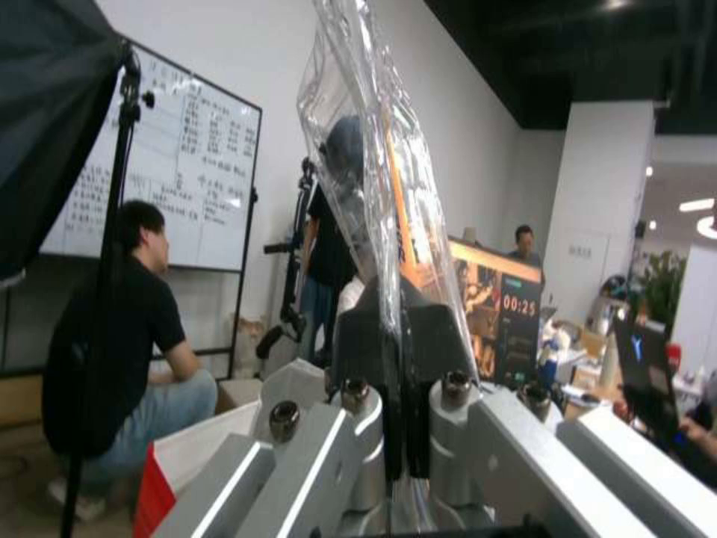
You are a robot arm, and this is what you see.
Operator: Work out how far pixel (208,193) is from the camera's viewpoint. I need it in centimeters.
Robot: 227.7 cm
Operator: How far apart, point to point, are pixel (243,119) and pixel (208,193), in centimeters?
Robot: 44.2 cm
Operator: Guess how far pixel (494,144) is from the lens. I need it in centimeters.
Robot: 515.7 cm
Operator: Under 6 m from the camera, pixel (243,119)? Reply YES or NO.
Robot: YES
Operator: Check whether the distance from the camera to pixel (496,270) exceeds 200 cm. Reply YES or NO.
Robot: NO
